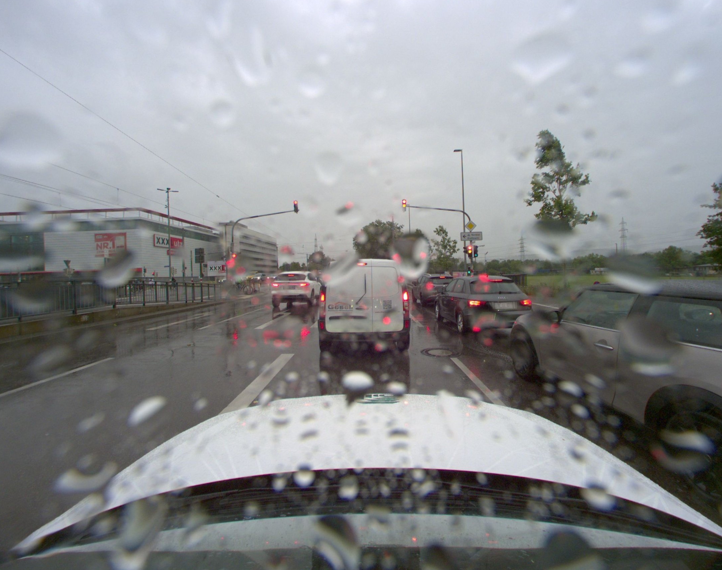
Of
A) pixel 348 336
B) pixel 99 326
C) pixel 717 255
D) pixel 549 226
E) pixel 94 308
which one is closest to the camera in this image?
pixel 348 336

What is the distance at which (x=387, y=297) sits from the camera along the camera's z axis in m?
5.92

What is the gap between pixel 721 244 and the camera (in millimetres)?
29864

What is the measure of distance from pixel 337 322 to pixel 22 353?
790 cm

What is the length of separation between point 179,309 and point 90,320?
394 cm

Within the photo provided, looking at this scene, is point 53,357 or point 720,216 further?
point 720,216

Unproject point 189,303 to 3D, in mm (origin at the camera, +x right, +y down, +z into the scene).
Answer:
(-8067, 822, 15499)

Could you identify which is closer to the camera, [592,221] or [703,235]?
[592,221]

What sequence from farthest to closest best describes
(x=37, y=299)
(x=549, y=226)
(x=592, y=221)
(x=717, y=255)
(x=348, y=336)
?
(x=717, y=255), (x=549, y=226), (x=592, y=221), (x=37, y=299), (x=348, y=336)

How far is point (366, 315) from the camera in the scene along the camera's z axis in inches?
231

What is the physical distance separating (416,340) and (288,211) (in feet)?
63.2

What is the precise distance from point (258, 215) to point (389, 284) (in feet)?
64.3

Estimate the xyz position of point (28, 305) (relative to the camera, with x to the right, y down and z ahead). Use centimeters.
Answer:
(-825, 48, 829)

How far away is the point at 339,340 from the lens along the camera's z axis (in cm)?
585

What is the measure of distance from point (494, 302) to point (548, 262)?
1665 cm

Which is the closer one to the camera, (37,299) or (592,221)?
(37,299)

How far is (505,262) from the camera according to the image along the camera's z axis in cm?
2217

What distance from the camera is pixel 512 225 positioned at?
71.4ft

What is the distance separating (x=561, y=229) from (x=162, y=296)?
19.6m

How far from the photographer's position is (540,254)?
69.5 ft

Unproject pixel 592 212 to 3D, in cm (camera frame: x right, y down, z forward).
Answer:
(1088, -335, 1481)

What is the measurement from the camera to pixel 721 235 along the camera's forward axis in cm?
2903

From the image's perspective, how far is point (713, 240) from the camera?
2962 centimetres
